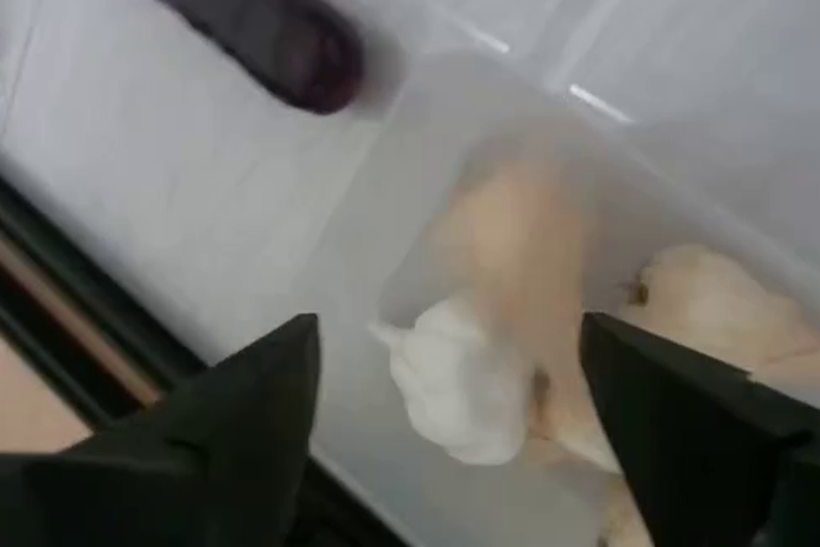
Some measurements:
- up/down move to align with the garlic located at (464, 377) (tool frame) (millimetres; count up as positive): -36
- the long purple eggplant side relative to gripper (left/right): left
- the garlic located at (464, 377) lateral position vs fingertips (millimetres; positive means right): +9
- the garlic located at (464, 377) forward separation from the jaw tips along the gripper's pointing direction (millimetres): 44
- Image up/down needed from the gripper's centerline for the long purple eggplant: up
